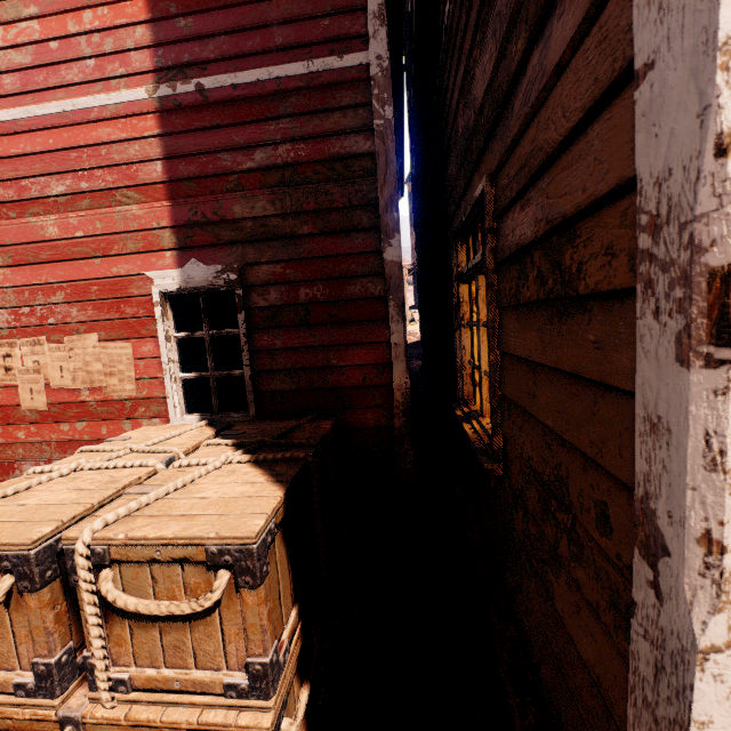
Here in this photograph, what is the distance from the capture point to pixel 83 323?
388cm

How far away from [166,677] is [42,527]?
3.19 feet

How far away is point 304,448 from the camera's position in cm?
275

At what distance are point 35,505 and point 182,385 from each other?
1917 millimetres

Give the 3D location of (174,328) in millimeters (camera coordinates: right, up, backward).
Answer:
(-2014, 391, -3848)

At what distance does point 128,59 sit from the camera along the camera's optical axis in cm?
349

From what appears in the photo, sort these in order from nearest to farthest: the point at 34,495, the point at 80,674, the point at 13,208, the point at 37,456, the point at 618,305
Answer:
the point at 618,305
the point at 80,674
the point at 34,495
the point at 13,208
the point at 37,456

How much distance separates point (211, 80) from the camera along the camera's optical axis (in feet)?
11.2

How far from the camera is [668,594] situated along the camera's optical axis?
26.4 inches

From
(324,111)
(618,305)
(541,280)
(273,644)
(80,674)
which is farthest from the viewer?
(324,111)

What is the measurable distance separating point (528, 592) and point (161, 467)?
2.40m

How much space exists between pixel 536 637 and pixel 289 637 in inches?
50.5

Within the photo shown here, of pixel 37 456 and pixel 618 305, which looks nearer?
pixel 618 305

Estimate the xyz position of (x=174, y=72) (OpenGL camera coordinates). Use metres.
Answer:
(-1.81, 2.77, -3.46)

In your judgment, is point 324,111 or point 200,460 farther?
point 324,111

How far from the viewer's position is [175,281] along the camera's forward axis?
3.68 metres

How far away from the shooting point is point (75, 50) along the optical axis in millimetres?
3529

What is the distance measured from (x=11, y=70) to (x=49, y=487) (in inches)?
165

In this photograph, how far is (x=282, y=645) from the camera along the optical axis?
1.91m

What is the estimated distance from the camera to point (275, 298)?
3611 millimetres

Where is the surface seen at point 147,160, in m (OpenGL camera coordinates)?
(-2.13, 2.01, -3.58)

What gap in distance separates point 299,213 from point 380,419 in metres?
2.15

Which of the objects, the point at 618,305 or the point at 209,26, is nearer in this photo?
the point at 618,305
